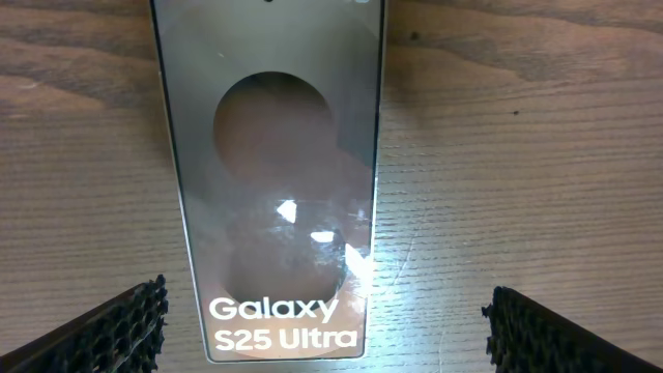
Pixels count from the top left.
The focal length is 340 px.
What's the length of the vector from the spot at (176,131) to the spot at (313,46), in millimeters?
about 58 millimeters
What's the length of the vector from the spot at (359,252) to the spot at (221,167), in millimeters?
about 67 millimeters
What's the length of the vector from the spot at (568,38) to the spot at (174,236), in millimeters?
about 181 millimeters
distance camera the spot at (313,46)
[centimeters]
about 11.5 centimeters
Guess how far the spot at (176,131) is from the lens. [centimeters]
about 12.2 centimeters
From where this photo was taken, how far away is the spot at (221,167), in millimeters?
about 128 millimeters
